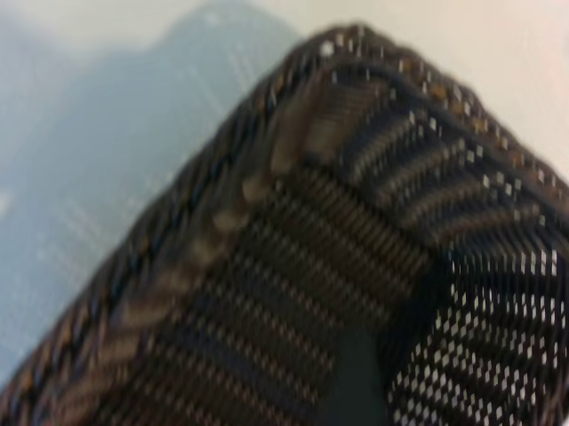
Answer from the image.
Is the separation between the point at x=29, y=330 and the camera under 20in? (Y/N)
Y.
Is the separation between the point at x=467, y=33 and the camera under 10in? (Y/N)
N.
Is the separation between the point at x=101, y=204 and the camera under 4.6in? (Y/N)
N.
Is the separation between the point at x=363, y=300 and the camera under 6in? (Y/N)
N.
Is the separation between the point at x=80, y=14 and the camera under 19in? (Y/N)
Y.
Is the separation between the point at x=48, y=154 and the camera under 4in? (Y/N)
N.
